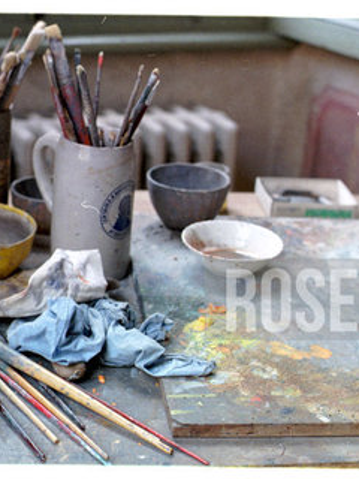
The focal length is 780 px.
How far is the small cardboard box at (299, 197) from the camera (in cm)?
184.8
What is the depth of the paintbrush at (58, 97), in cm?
128.5
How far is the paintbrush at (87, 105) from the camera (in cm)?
128.8
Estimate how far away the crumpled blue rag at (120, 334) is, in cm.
113.4
